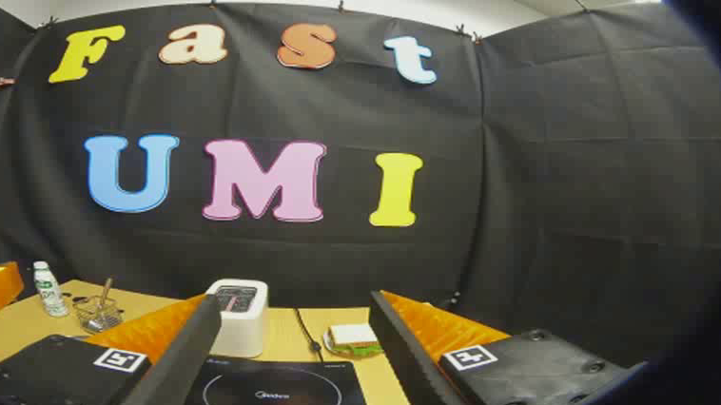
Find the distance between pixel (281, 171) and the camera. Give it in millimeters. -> 824 mm, roughly.
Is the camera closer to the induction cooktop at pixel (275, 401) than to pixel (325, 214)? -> Yes.
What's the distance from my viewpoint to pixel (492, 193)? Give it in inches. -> 38.0 in from the camera.
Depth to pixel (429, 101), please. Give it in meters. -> About 0.946 m from the camera.
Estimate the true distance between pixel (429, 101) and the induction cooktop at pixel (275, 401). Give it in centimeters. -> Looks like 104.4 cm.
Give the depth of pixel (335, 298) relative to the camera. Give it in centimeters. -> It's about 90.0 cm away.
